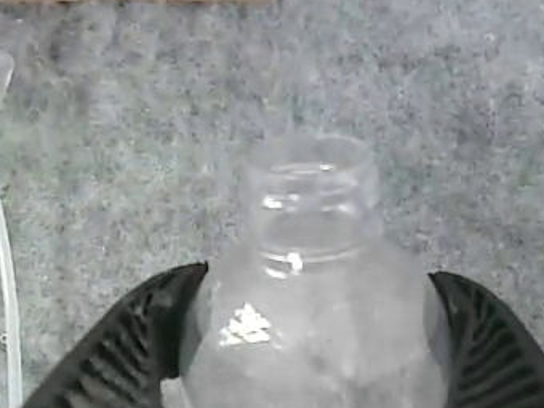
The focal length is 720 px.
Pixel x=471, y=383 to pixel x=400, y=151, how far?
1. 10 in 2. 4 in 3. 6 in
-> 2
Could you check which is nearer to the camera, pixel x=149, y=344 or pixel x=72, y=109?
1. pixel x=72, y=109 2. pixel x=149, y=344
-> 2
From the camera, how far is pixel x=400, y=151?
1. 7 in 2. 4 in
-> 1
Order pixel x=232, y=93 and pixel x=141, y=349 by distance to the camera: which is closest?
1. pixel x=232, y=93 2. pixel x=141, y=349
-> 2
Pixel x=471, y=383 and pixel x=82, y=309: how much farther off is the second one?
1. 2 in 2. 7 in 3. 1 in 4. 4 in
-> 4
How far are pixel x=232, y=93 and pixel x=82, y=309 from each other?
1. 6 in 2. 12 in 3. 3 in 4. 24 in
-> 3
